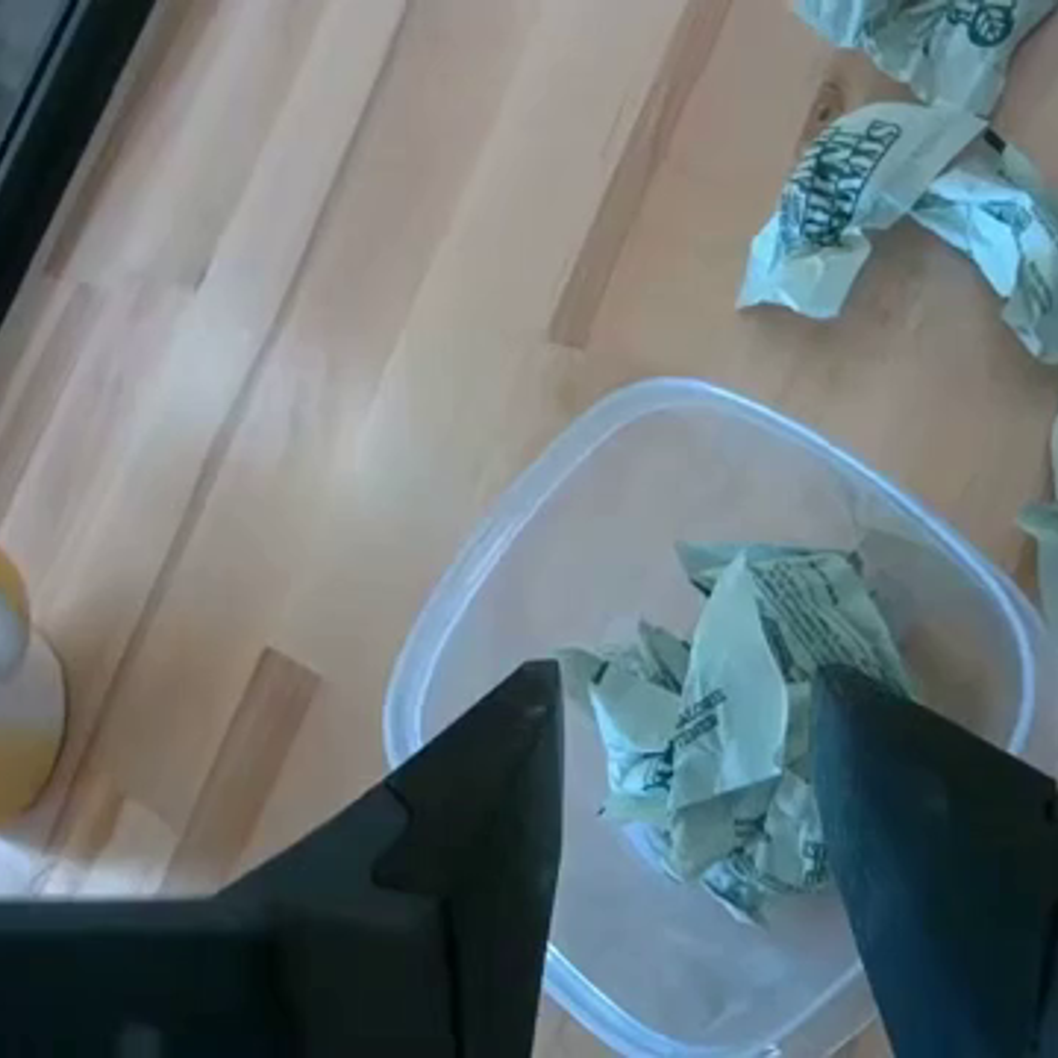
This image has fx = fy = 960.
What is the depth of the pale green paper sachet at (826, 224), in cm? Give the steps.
Physical span ≈ 4.8 cm
Opposite edges: (768, 301), (919, 106)
Span in the image = sqrt((919 - 768)^2 + (301 - 106)^2) = 247 px
Distance = focal length * physical span / span in the image = 960 * 4.8 / 247 = 18.7 cm
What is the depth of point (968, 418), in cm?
18.0
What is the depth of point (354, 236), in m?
0.269
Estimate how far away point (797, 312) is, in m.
0.202
